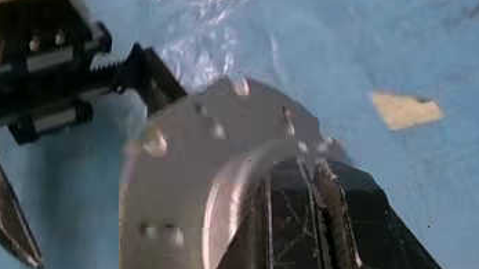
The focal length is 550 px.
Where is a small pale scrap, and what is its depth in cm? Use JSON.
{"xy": [403, 111], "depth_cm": 24.7}
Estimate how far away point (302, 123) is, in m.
0.122
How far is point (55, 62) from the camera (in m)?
0.214
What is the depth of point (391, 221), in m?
0.076
